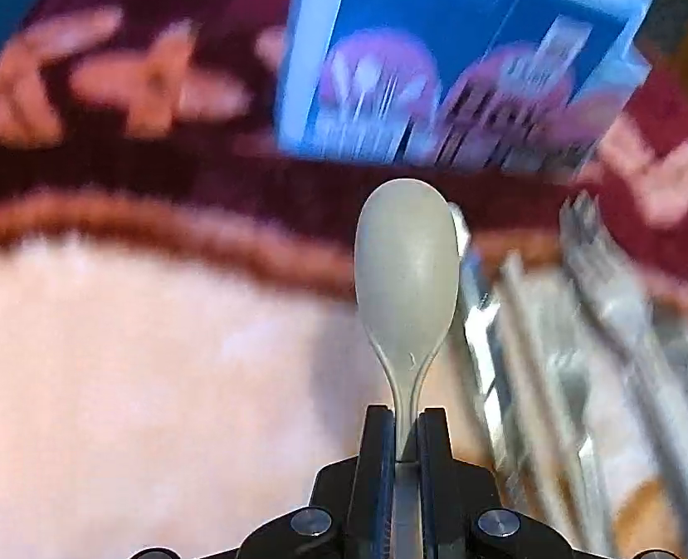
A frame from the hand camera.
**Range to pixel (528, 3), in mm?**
174 mm

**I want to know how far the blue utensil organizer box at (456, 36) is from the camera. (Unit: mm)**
189 mm

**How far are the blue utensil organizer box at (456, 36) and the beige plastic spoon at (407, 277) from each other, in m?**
0.117 m

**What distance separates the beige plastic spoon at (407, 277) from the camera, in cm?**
13.2 cm

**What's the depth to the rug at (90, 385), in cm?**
16.0 cm

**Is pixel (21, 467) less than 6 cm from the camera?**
No

